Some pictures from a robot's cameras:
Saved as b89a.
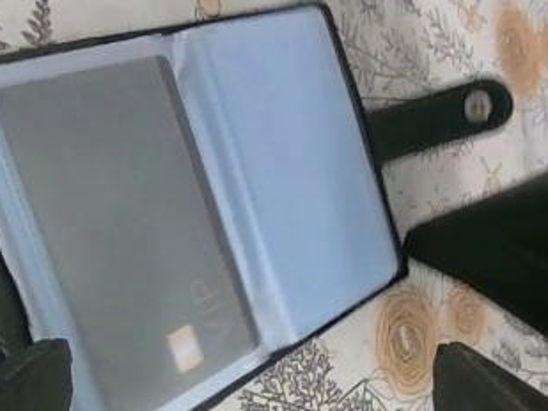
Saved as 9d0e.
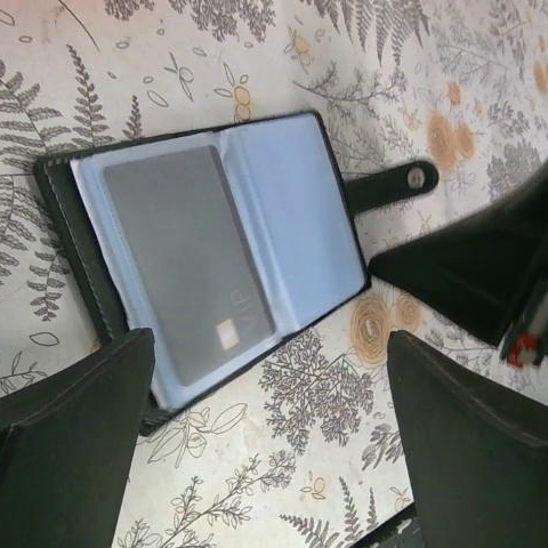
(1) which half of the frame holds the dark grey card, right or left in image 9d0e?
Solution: Left
